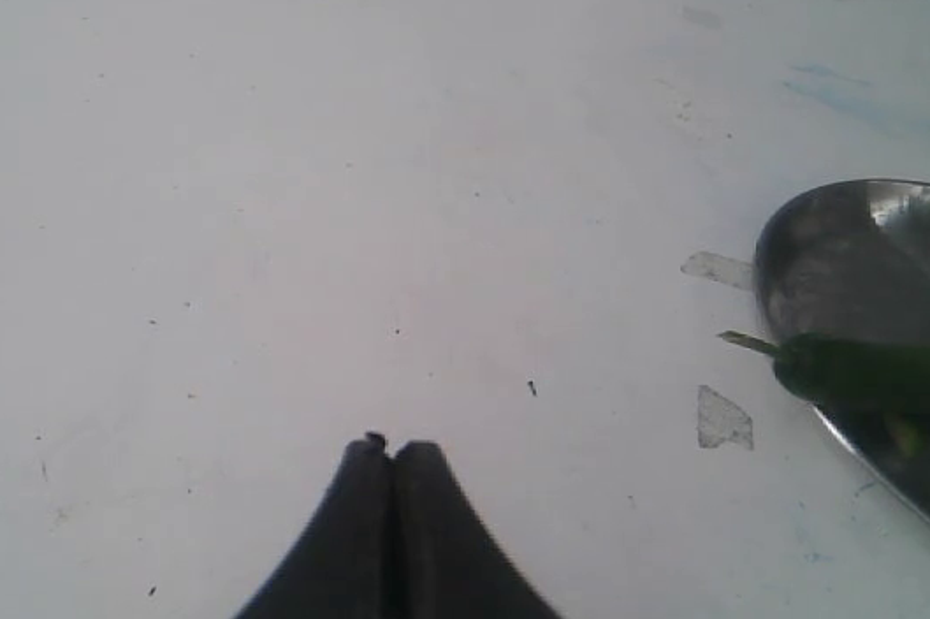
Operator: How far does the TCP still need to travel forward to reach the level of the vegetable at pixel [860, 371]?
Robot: About 20.0 centimetres.
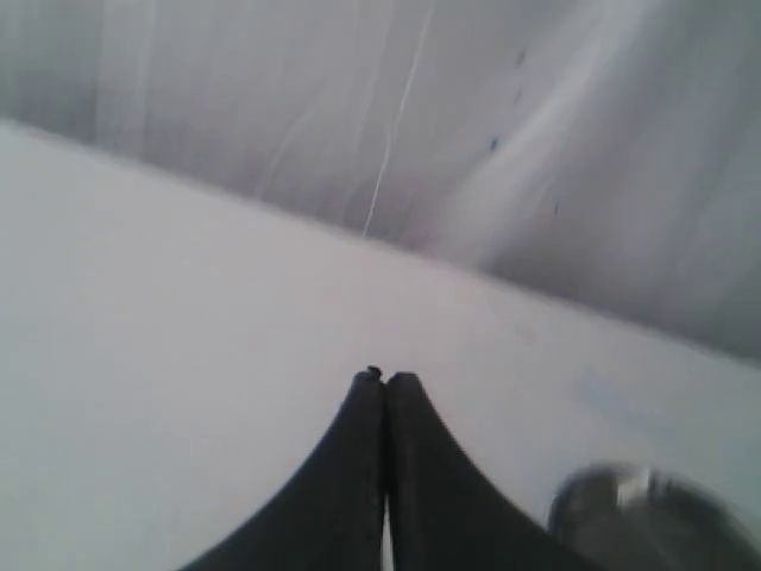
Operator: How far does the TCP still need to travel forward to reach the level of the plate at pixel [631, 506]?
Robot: About 27.3 centimetres.
